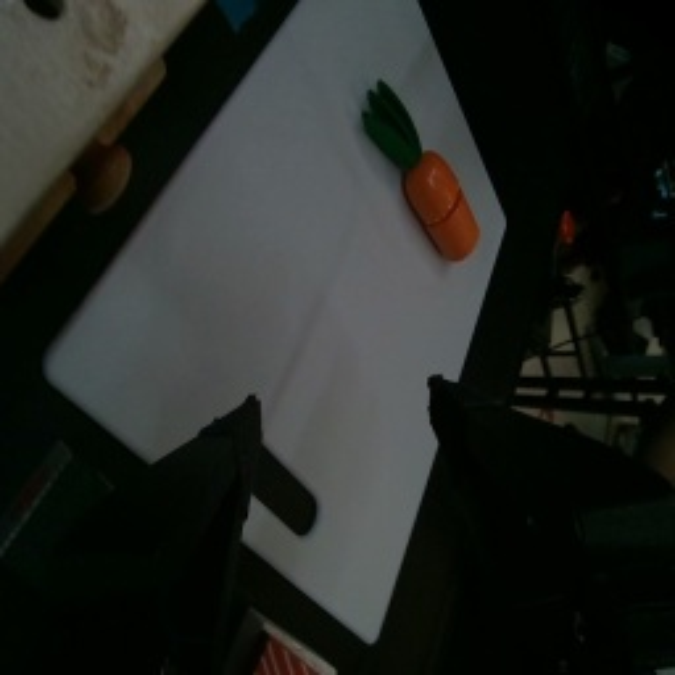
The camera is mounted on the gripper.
Guess how far the spot at (17,278) is from the lens. In mm, please. -> 175
How far is the spot at (322,541) to the spot at (254,220)? In mm, please. -> 162
The spot at (359,370) is how far from the camera? In mm, please. -> 295
